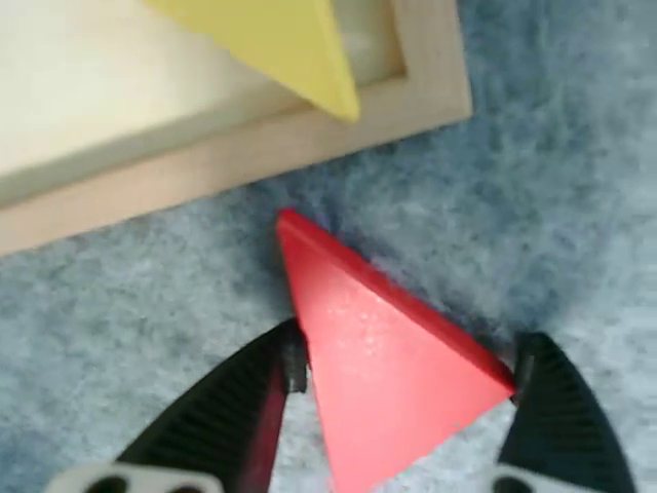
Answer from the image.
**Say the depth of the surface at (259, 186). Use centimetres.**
9.1 centimetres

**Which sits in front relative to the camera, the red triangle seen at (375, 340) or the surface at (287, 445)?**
the red triangle seen at (375, 340)

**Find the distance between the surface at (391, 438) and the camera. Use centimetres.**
11.9 centimetres

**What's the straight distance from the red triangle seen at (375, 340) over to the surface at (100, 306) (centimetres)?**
6.6 centimetres

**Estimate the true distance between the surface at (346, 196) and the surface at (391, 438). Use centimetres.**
6.7 centimetres

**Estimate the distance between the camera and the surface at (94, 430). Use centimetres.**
13.6 centimetres

